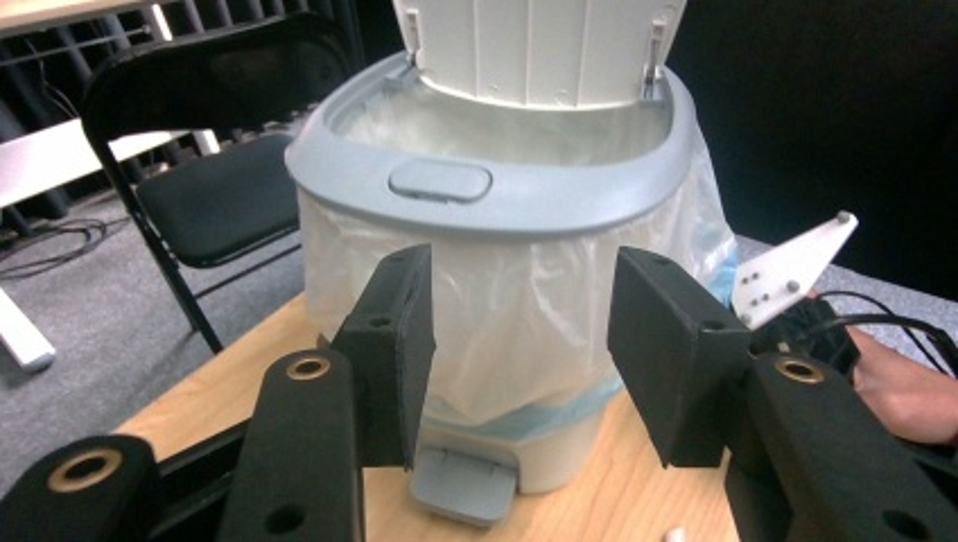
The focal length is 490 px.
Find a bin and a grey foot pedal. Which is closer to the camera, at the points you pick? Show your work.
Bin: at (498, 179), depth ≈ 19.0 cm
Grey foot pedal: at (464, 484), depth ≈ 32.4 cm
Compare the depths: 19.0 < 32.4
Closer to the camera: bin
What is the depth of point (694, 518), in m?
0.331
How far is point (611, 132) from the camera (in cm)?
31.0
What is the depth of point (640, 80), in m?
0.280
